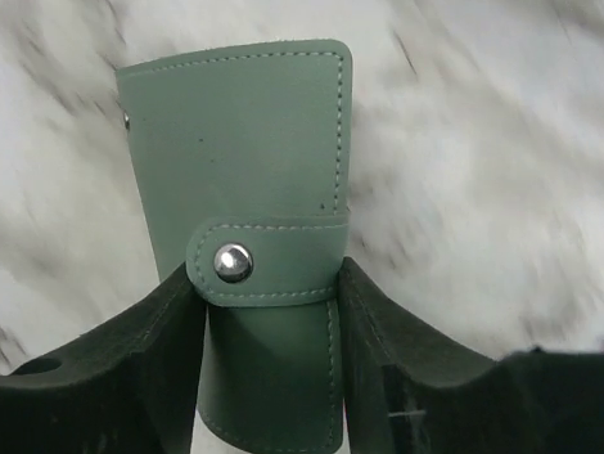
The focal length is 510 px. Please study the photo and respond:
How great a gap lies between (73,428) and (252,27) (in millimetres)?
152

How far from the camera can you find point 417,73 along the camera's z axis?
0.174m

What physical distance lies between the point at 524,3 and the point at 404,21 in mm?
41

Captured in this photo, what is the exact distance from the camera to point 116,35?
183 millimetres

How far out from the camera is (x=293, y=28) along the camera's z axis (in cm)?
17.7

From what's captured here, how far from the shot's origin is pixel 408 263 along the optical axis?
0.592ft

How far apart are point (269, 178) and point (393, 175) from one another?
6.6 centimetres

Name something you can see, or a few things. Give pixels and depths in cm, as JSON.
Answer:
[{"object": "card holder", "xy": [240, 138], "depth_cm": 12.5}]

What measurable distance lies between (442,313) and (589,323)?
50 millimetres

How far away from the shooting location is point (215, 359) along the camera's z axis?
5.49 inches

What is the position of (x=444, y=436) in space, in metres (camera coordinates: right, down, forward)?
(0.014, 0.021, 0.052)

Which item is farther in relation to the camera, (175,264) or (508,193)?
(508,193)

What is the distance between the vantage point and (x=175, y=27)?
18.1 cm

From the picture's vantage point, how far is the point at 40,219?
0.193m

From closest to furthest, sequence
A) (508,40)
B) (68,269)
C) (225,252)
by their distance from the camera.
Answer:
(225,252) < (508,40) < (68,269)

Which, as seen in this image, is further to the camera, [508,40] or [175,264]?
[508,40]

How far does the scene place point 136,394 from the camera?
0.084 meters

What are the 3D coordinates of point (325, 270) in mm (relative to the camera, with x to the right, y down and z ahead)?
(6, 11, 130)
